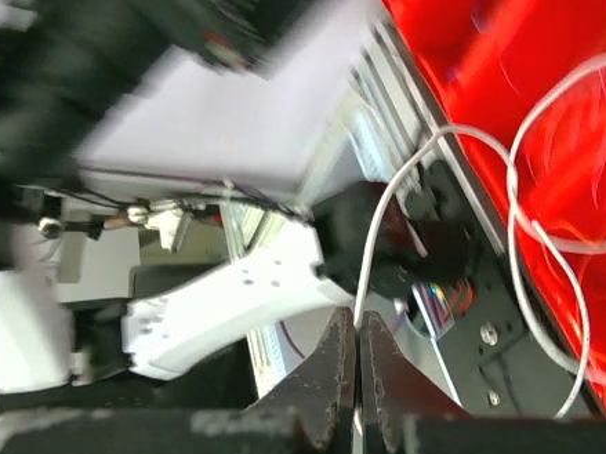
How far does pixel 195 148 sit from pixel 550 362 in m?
0.531

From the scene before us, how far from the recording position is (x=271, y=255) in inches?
17.48

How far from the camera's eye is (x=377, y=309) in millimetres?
617

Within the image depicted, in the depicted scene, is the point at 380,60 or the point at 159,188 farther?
the point at 159,188

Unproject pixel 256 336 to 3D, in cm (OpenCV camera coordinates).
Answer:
(-8.0, 19.1, 95.2)

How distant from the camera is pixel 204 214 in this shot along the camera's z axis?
1.499m

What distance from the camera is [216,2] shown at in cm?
20.0

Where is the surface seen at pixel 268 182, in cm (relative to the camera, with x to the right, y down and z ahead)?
(-5.0, -6.6, 83.4)

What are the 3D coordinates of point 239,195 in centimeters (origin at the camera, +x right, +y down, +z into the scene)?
(-9.0, -4.5, 80.0)

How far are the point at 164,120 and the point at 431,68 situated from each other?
14.12 inches

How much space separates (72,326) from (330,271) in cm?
22.2

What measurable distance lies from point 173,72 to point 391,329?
1.268ft

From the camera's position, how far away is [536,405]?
399 mm

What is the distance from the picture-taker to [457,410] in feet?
0.251

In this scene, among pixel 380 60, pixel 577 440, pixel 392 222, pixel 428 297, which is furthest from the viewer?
pixel 380 60

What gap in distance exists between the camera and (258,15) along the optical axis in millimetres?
212

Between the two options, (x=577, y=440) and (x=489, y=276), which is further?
(x=489, y=276)

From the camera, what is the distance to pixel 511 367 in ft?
1.394

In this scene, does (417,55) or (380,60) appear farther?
(380,60)

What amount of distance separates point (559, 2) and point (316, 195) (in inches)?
18.70

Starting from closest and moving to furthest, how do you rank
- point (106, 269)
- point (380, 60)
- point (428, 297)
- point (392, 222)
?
point (392, 222)
point (428, 297)
point (380, 60)
point (106, 269)

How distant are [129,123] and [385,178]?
327 millimetres

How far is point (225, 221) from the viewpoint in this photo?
1163 millimetres
